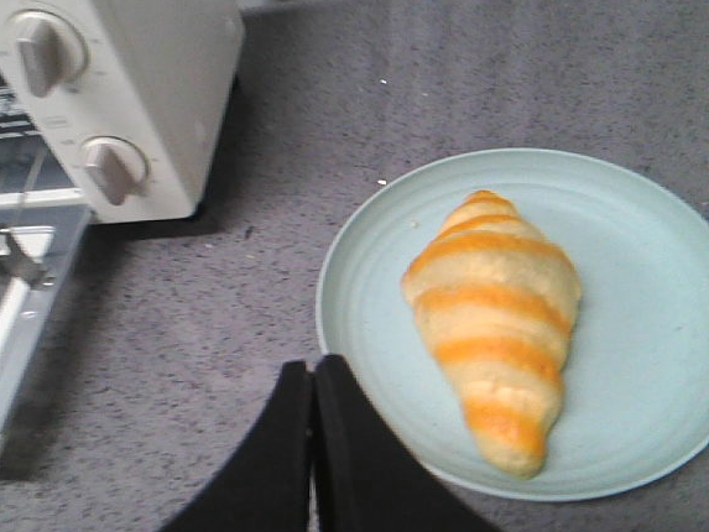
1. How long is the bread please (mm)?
I'd say 112 mm.
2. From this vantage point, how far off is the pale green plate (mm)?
I'd say 270 mm.
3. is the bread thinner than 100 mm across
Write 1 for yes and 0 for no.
1
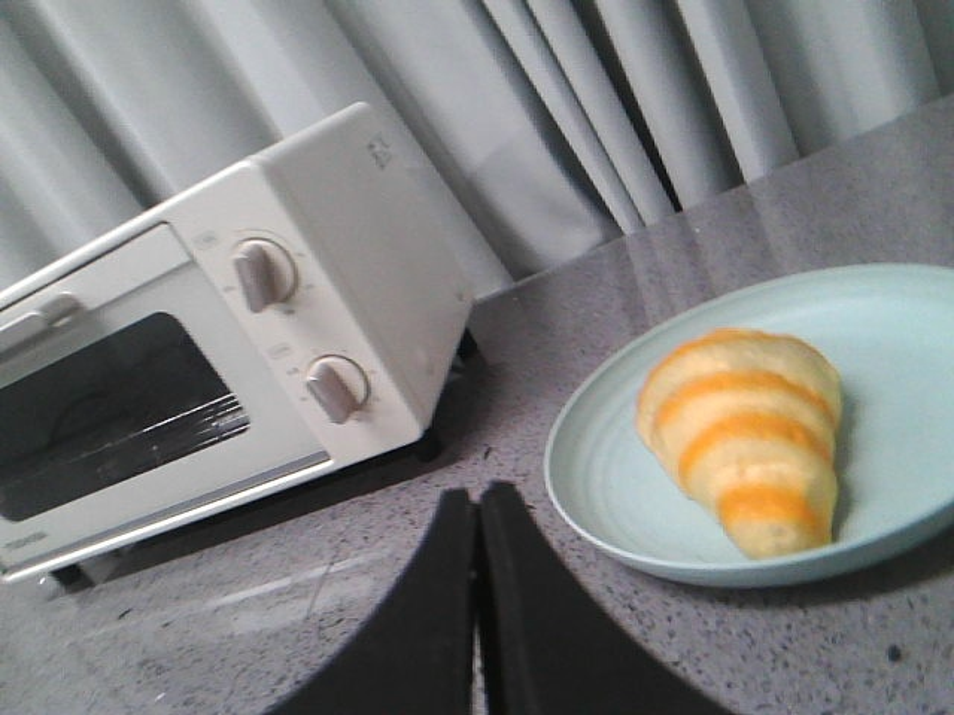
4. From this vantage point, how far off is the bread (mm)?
I'd say 276 mm.
